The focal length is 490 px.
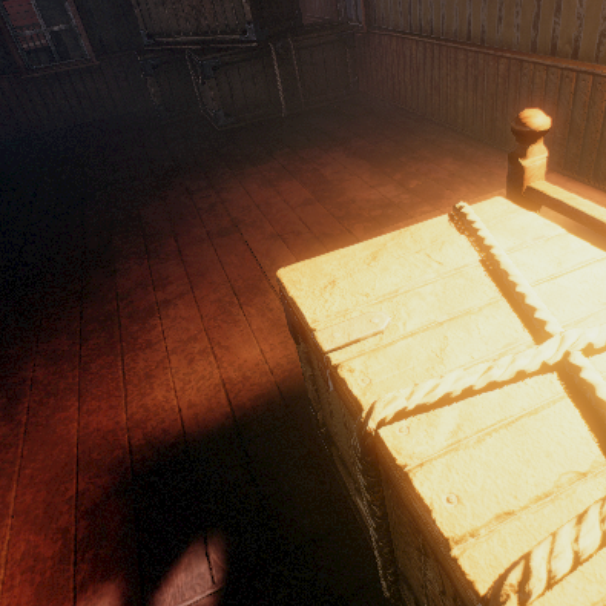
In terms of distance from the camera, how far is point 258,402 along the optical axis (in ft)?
8.19

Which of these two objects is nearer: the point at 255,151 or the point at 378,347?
the point at 378,347

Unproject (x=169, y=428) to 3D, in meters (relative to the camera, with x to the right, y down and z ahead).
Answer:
(-0.64, 0.61, 2.47)

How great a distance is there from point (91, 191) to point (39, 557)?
4168mm

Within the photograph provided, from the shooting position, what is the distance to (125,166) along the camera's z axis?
5.90m

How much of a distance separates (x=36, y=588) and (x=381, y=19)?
21.0ft

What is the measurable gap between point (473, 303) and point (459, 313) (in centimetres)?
7

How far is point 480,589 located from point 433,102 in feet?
18.0

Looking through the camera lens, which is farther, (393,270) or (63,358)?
(63,358)

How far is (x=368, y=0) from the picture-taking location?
20.0 ft

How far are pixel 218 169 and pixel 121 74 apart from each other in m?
3.75

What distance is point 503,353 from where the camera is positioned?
123 centimetres

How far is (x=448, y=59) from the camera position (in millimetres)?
4874

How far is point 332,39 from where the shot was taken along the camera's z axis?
6336mm

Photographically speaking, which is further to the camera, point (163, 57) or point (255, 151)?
point (163, 57)

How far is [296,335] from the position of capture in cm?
179

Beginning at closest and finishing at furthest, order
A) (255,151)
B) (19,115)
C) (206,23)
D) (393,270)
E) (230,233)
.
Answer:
(393,270) < (230,233) < (255,151) < (206,23) < (19,115)

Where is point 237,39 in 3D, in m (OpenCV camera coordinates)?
(-0.77, -3.18, 5.98)

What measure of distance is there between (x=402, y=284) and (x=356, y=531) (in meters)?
0.99

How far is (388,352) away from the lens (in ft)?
4.32

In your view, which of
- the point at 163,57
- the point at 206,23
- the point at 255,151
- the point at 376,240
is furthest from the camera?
the point at 163,57

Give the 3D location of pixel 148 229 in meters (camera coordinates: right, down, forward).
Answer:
(-1.32, -0.64, 4.39)

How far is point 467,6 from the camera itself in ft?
14.5
